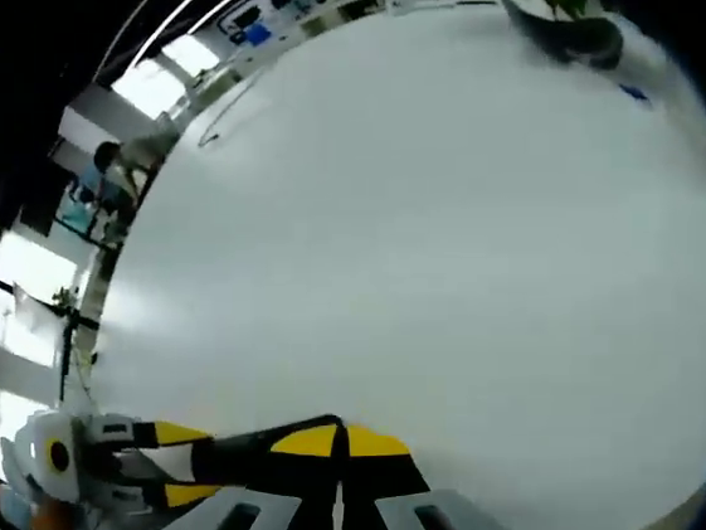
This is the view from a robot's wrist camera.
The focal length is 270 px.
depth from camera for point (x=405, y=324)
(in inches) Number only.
5.7
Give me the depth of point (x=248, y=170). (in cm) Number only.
32.1
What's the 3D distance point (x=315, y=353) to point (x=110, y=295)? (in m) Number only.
0.757
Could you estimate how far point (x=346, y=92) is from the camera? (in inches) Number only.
12.1
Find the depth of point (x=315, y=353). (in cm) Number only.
16.0
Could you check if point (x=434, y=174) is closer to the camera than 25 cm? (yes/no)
yes
